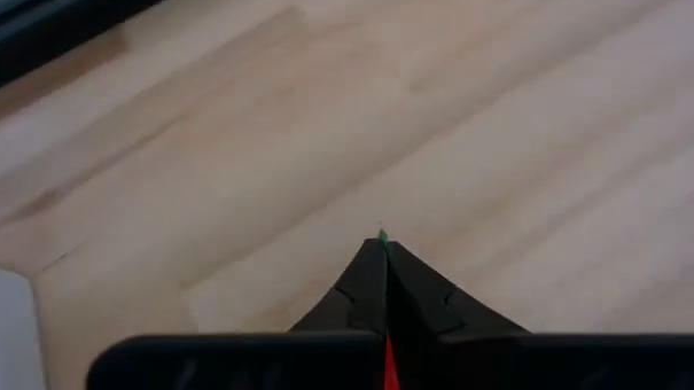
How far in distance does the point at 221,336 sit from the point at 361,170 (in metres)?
0.122

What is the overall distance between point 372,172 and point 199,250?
0.254ft

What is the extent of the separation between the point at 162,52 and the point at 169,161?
55mm

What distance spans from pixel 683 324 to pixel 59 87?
0.910 ft

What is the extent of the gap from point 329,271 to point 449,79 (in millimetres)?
96

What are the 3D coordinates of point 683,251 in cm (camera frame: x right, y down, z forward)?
(12.8, 2.2, 13.9)

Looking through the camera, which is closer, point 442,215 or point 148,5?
point 442,215

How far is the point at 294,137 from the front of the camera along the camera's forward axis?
0.523 feet

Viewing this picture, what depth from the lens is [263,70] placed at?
0.168m

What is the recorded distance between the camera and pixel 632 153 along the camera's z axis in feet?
0.490

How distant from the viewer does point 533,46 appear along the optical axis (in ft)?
0.535

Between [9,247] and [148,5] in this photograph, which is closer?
[9,247]

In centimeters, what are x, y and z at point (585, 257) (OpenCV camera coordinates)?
(9.1, 2.4, 14.1)

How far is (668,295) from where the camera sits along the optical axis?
0.136 m

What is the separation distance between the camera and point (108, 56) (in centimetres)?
17.5

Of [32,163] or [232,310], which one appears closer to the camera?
[232,310]

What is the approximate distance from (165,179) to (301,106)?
0.066m

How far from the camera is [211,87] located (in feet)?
0.550

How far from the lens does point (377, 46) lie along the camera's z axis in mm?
167

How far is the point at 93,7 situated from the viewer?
16.9 centimetres

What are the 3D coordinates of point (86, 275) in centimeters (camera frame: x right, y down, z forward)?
(-10.7, 3.3, 15.1)
